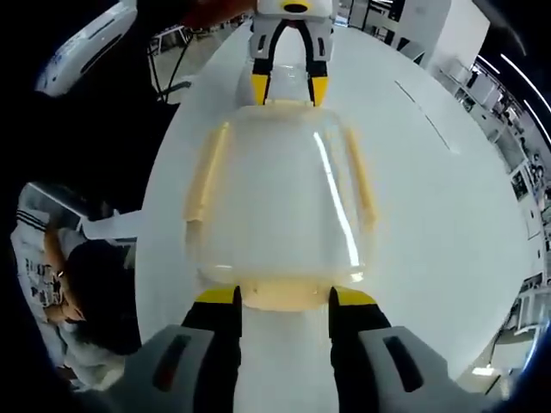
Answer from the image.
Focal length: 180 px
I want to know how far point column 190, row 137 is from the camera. 23.1 centimeters.
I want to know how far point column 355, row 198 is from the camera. 16.7 centimeters.
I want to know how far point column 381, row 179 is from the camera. 21.6 centimeters.
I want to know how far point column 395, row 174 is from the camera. 22.2 centimeters.
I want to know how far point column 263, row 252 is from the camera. 14.5 centimeters.
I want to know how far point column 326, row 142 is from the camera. 19.8 centimeters.
